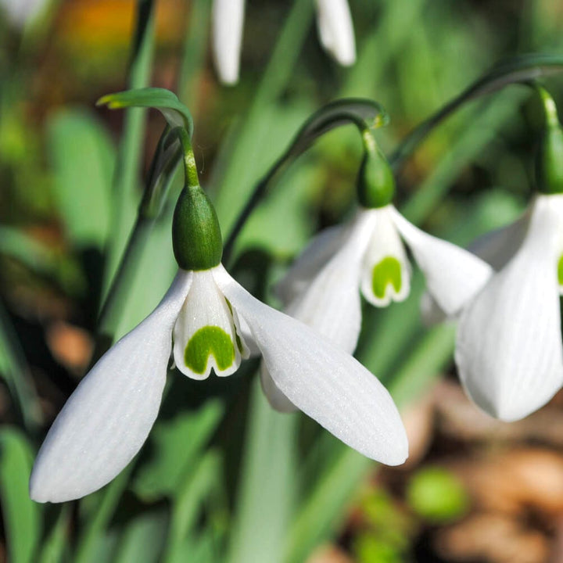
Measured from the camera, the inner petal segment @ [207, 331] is 0.123 metres away.
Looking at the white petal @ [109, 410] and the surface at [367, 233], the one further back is the surface at [367, 233].
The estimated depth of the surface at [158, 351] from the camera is 0.119 metres.
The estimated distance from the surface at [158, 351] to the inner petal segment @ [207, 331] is 0.007 metres.
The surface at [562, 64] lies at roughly 0.136 metres from the camera.
